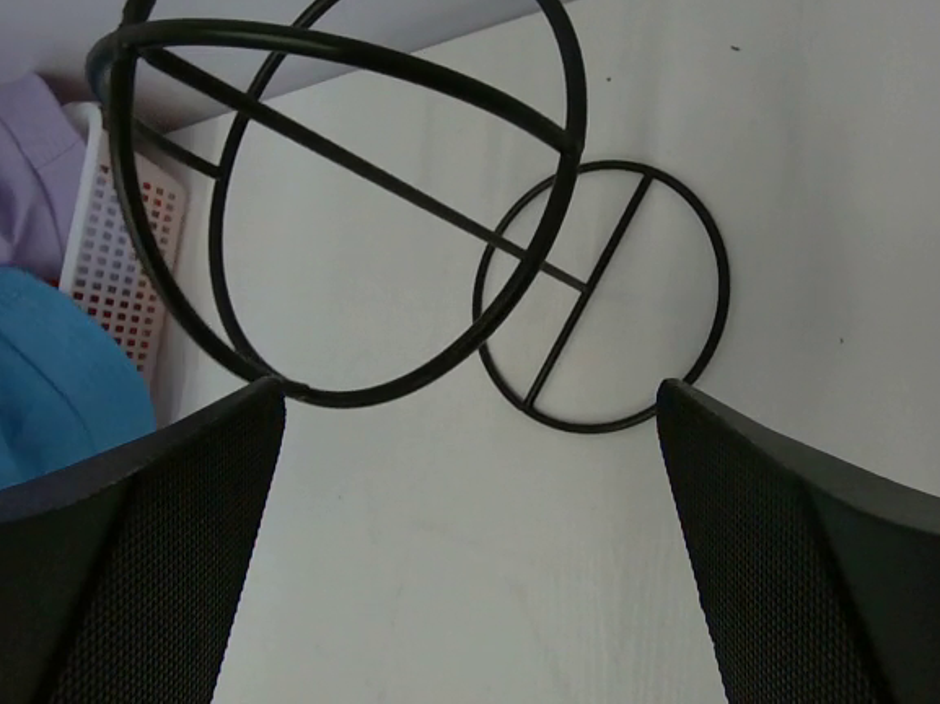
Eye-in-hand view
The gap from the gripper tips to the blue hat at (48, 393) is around 0.41 m.
